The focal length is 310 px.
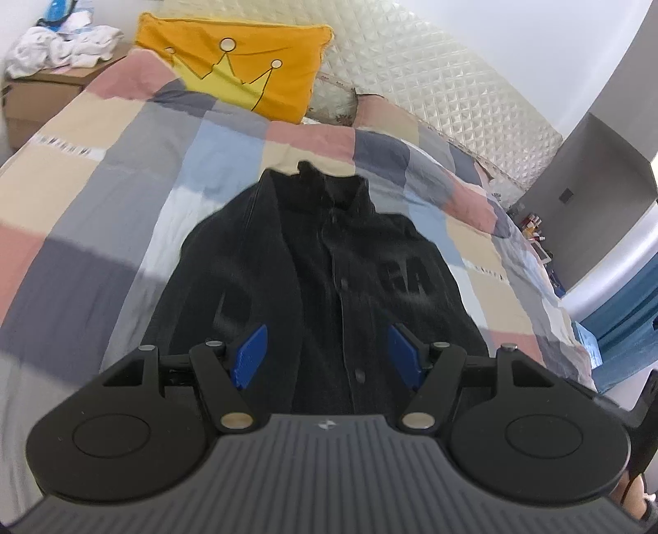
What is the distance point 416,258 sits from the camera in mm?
587

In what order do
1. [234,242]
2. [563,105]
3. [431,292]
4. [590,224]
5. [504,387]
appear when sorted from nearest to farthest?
1. [504,387]
2. [234,242]
3. [431,292]
4. [563,105]
5. [590,224]

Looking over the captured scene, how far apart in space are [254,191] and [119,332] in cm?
30.6

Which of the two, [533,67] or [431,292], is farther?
[533,67]

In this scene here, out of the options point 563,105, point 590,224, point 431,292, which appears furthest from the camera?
point 590,224

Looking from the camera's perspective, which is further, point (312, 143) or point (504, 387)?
point (312, 143)

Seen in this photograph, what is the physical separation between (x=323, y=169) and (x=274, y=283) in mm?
451

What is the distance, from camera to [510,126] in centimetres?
115.1

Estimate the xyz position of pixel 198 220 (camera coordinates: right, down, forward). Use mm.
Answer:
(-216, -70, 468)

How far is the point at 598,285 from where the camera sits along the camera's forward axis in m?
1.490

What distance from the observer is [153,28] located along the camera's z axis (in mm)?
655

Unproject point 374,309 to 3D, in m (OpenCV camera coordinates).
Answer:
(0.065, 0.070, 0.479)

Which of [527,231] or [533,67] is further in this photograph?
[527,231]

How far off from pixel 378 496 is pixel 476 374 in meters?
0.057

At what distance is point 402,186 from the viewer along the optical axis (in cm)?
87.3

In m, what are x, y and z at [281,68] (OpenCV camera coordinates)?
(-0.155, -0.592, 0.801)

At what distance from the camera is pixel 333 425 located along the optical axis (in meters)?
0.061

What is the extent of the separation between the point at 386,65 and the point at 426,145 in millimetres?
336

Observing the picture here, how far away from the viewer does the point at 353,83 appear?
38.96 inches

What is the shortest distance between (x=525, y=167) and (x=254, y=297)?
1513 mm

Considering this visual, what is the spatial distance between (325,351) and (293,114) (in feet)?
2.433

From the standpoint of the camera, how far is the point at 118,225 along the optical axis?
15.16 inches

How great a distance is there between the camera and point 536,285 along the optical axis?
992 mm
